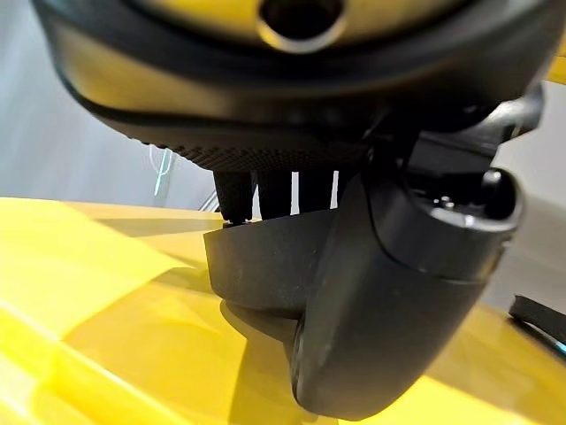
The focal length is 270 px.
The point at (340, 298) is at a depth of 67 millimeters.
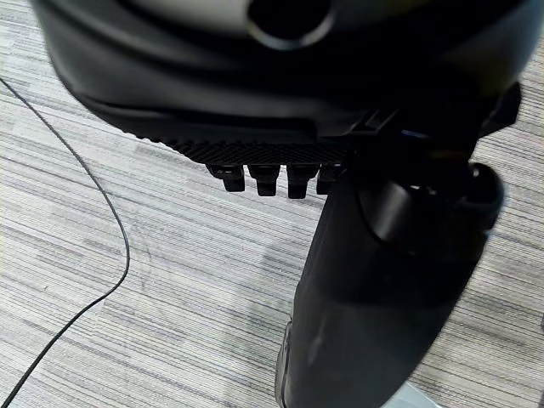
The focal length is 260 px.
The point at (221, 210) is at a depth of 530 millimeters.
